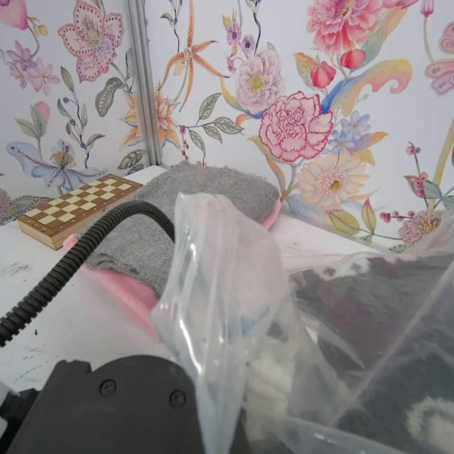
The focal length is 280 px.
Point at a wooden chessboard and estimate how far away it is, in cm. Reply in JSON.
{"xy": [61, 216], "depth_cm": 56.2}
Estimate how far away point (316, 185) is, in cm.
59.3
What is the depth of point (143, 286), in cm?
37.2
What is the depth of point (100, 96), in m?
0.725
